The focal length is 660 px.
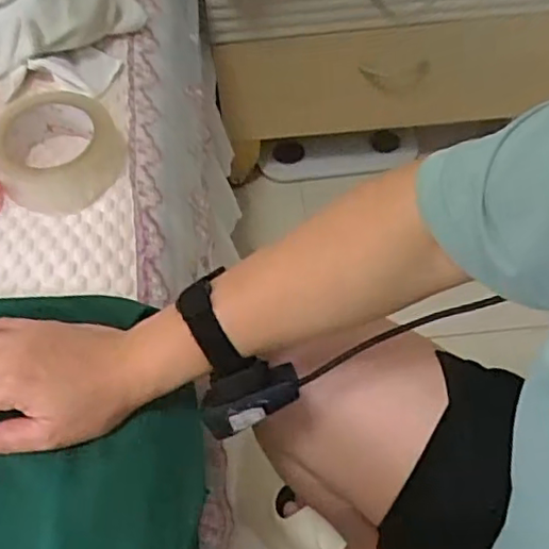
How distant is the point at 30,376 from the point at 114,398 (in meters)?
0.057

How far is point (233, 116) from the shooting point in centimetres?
100.5

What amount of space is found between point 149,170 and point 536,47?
0.630m

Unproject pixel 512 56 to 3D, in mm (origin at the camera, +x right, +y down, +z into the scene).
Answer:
(341, -313, 950)

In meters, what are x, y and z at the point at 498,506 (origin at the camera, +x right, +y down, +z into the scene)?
(0.196, 0.204, 0.596)

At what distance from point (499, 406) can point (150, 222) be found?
344mm

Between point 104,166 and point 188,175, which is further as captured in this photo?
point 188,175

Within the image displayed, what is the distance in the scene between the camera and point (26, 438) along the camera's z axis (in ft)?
1.407

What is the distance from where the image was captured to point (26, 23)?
59.2 cm

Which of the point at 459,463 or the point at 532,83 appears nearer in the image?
the point at 459,463

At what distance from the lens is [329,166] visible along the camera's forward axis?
3.784ft

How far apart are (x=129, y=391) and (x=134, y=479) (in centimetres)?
5.9

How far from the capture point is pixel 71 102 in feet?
1.896

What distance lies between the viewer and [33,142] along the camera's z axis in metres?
0.608

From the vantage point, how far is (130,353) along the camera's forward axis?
441 mm

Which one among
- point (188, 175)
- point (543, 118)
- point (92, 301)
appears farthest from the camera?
point (188, 175)

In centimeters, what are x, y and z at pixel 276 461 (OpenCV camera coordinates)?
(0.1, 17.0, 60.8)

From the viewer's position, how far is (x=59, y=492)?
1.411ft

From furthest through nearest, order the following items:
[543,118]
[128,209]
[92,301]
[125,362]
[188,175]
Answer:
[188,175]
[128,209]
[92,301]
[125,362]
[543,118]

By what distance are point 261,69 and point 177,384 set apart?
61.4 cm

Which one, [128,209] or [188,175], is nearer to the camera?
[128,209]

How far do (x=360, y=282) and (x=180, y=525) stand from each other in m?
0.199

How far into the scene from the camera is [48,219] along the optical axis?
1.798 ft
